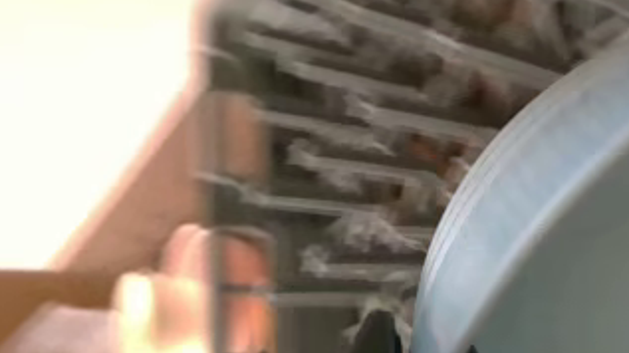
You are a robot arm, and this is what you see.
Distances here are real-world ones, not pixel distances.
Could you work out the distance between the point at <366, 4> and the point at <461, 155>? Answer in a sentence. -> From the point at <366, 4> to the point at <461, 155> it is 14.6 centimetres.
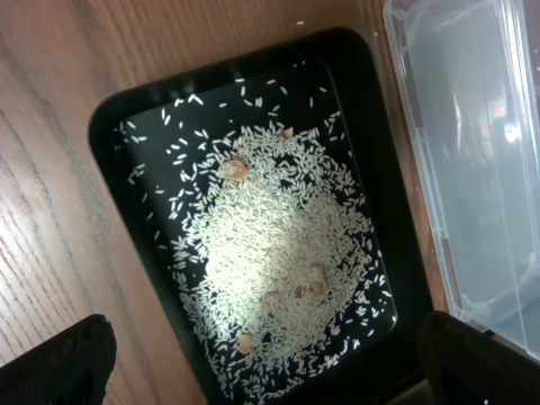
Could you work out the distance between the point at <408, 106> and the point at <480, 25>? Answer in a sentence. -> From the point at <408, 106> to the point at <480, 25> it is 9.8 centimetres.
